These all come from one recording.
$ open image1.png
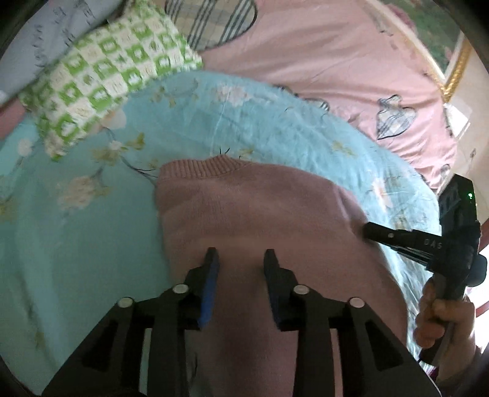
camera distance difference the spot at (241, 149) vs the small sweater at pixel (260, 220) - 4.2 inches
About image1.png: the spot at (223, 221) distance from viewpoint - 6.8 inches
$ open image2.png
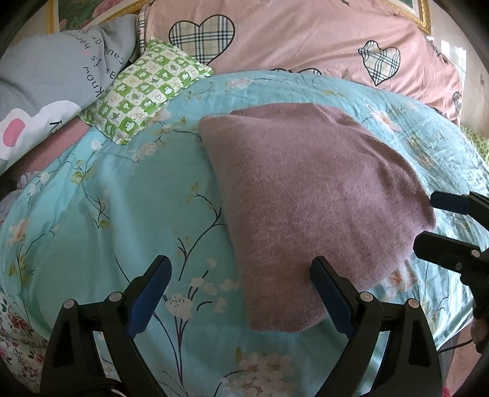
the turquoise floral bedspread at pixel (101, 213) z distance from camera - 8.7 inches
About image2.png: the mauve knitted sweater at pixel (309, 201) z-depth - 5.5 inches
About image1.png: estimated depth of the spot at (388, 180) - 16.1 inches
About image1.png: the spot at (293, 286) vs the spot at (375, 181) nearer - the spot at (293, 286)
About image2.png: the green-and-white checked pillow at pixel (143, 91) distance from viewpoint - 14.9 inches
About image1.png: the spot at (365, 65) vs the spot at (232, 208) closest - the spot at (232, 208)
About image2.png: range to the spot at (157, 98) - 15.6 inches
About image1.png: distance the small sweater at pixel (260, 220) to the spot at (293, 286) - 3.8 inches
